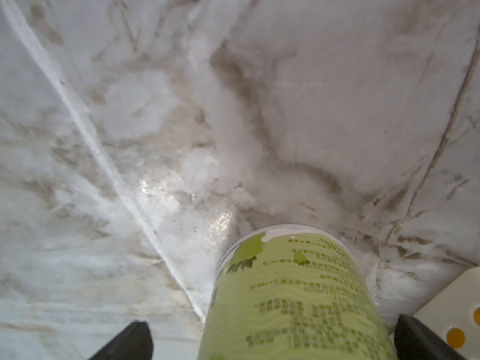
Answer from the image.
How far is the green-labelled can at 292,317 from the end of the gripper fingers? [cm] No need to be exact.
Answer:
Looks like 3 cm.
